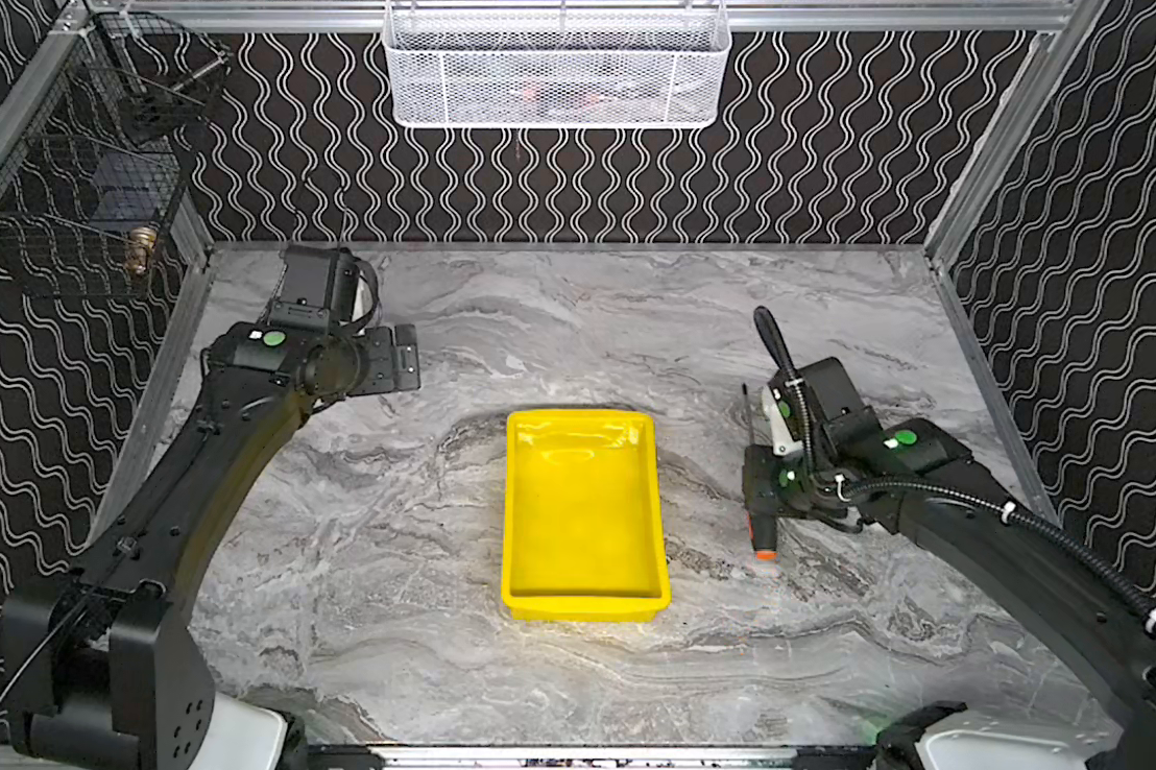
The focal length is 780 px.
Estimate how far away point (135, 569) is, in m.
0.441
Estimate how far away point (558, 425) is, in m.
1.013
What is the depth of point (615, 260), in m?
1.217
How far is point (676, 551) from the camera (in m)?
0.922
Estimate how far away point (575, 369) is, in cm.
109.1
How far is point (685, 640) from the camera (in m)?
0.859
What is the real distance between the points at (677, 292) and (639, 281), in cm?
6.2
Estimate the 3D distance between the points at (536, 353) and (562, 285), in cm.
13.7
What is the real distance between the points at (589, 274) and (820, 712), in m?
0.653
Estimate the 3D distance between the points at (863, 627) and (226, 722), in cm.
66.5
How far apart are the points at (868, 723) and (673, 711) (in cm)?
20.0
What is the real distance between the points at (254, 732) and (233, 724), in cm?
4.9
